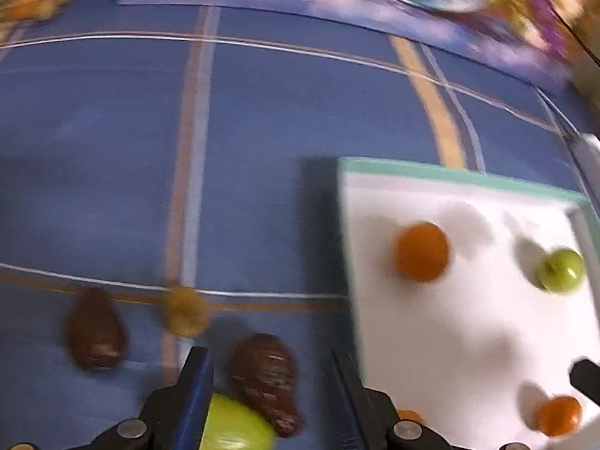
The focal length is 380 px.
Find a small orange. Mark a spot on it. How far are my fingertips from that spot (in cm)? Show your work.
Where the fingertips would meet: pixel (263, 355), depth ≈ 13.1 cm
Small orange: pixel (421, 245), depth ≈ 21.0 cm
Forward = object depth - fingertip depth = 21.0 - 13.1 = 7.9 cm
Right of the fingertips ≈ 9.3 cm
Down from the fingertips ≈ -4.2 cm
Straight-line distance = √(forward² + right² + down²) = √(7.9² + 9.3² + (-4.2)²) = 12.9 cm
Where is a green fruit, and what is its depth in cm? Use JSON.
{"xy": [236, 439], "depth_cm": 15.4}
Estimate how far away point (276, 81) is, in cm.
27.9
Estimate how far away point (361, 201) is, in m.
0.248
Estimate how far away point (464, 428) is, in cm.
20.0
